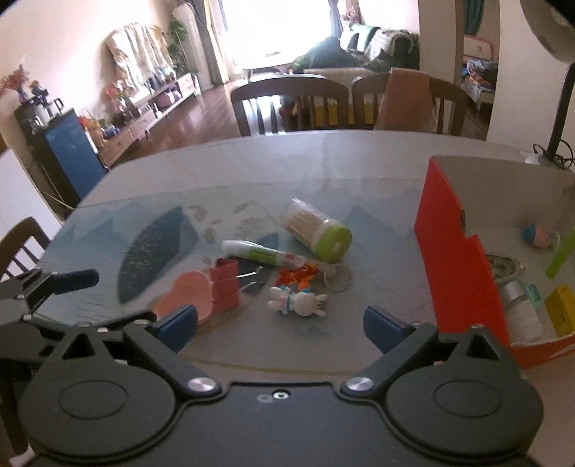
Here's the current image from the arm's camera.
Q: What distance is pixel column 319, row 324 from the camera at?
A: 24.8 centimetres from the camera.
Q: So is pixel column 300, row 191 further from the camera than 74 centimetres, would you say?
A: No
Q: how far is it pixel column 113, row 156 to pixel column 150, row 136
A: Straight line: 81.6 centimetres.
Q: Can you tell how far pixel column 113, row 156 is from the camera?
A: Depth: 214.1 centimetres.
